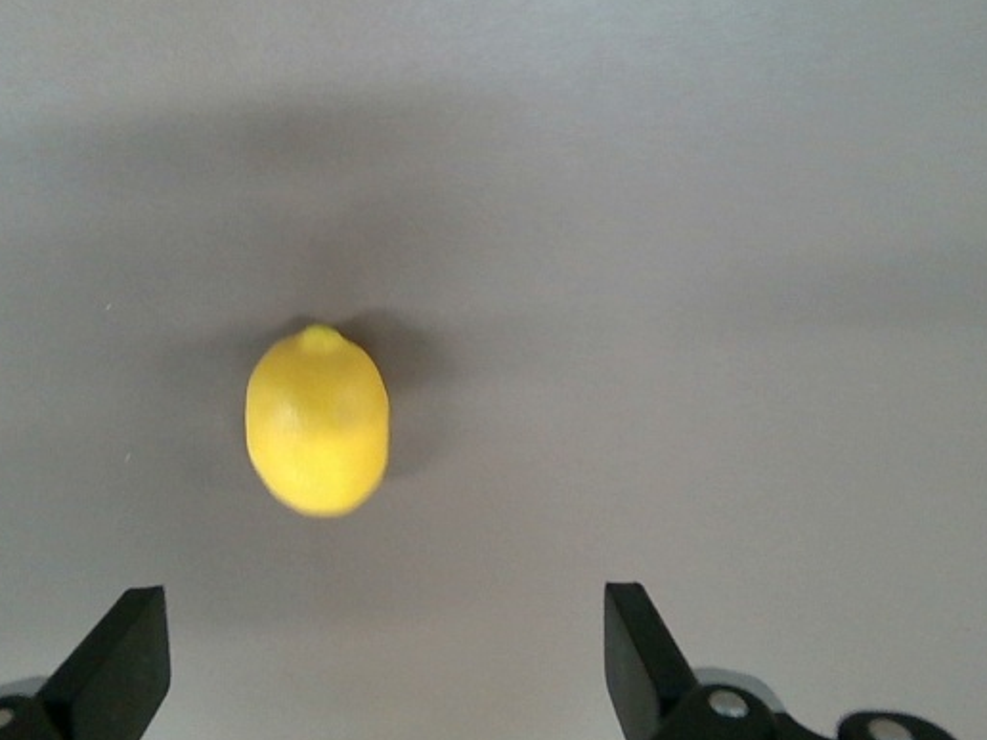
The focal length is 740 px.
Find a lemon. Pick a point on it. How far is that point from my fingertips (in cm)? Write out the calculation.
Where the fingertips would meet: at (386, 597), depth ≈ 16.4 cm
Lemon: at (318, 396), depth ≈ 31.0 cm
Forward = object depth − fingertip depth = 31.0 − 16.4 = 14.6 cm
Right of the fingertips ≈ -3.8 cm
Down from the fingertips ≈ -3.1 cm
Straight-line distance = √(forward² + right² + down²) = √(14.6² + (-3.8)² + (-3.1)²) = 15.4 cm
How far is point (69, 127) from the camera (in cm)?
32.8
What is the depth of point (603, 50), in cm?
31.1
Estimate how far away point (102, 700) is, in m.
0.119
